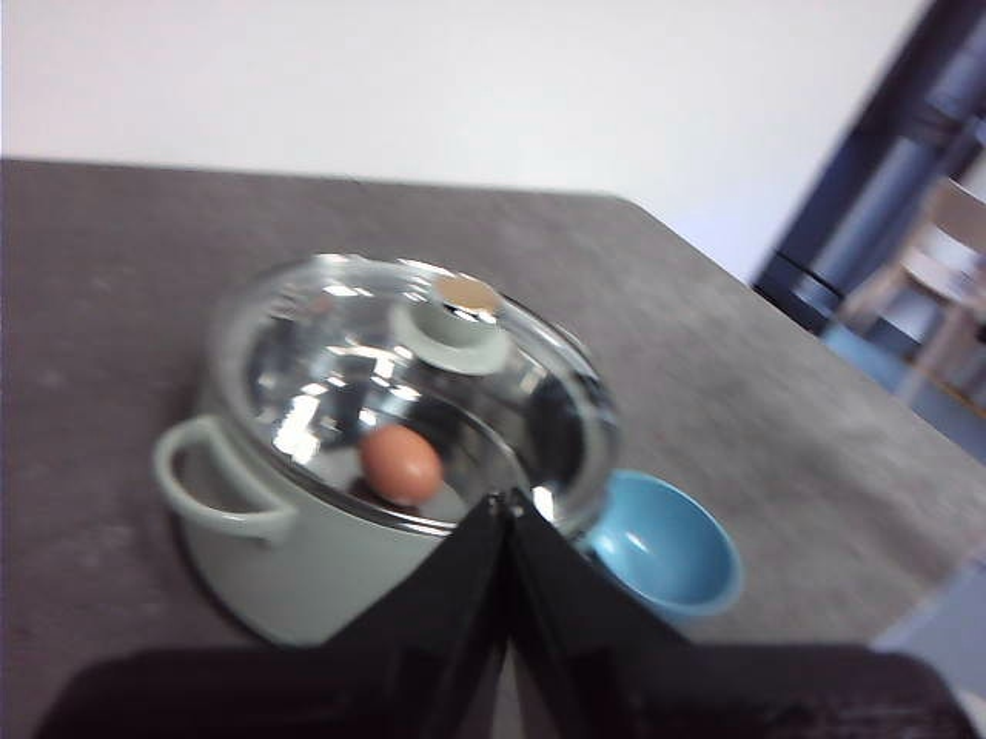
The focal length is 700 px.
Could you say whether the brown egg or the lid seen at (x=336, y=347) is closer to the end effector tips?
the brown egg
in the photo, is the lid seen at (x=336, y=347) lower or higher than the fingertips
higher
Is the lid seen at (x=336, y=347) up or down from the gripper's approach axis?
down
